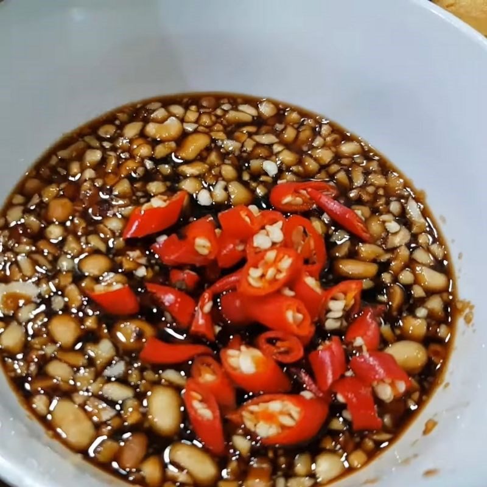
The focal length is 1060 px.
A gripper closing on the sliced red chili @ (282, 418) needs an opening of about 1.3 cm.
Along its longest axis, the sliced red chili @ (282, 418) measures 2.6 cm.
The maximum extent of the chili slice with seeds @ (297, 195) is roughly 2.0 cm.
